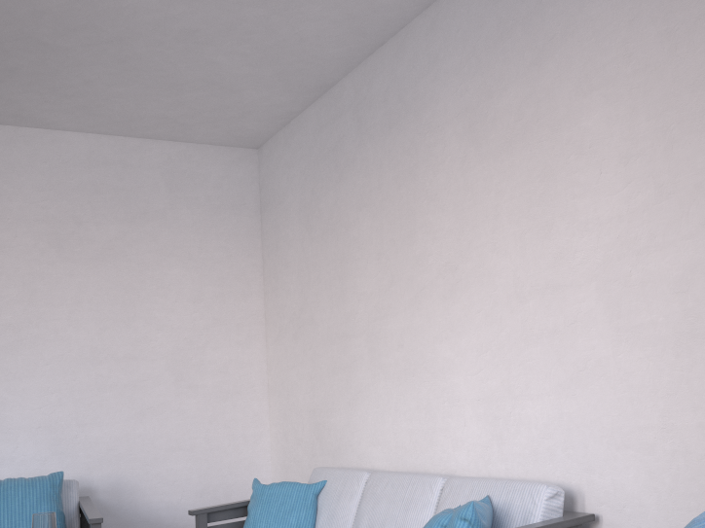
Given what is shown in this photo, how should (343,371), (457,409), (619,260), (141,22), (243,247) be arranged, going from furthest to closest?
1. (243,247)
2. (343,371)
3. (141,22)
4. (457,409)
5. (619,260)

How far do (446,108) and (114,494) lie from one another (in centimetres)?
311

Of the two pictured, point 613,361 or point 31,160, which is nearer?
point 613,361

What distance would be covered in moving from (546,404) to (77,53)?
288 centimetres

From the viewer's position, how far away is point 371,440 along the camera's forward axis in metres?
4.46

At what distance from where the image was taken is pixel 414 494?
362 cm

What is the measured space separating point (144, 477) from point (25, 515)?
0.90 meters

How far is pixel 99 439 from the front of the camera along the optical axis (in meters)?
5.26

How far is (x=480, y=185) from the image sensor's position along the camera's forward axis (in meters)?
3.65

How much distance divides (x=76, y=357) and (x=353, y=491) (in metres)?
2.11

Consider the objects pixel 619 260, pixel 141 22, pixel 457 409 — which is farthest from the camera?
pixel 141 22

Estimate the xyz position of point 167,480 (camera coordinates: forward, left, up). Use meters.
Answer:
(5.39, 1.15, -1.36)

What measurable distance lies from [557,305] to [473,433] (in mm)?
766

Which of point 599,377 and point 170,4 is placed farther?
point 170,4

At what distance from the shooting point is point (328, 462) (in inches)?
194

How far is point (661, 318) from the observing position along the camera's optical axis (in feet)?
8.95

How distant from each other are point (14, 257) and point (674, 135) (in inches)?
156

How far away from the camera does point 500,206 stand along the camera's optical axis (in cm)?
352

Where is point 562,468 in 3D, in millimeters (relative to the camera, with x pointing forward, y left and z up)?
(3129, -772, -752)

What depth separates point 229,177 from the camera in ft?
19.5

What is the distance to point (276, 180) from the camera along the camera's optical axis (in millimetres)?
5749

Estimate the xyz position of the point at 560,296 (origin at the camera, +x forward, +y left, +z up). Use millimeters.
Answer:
(3172, -769, -119)

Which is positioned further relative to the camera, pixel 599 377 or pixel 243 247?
pixel 243 247
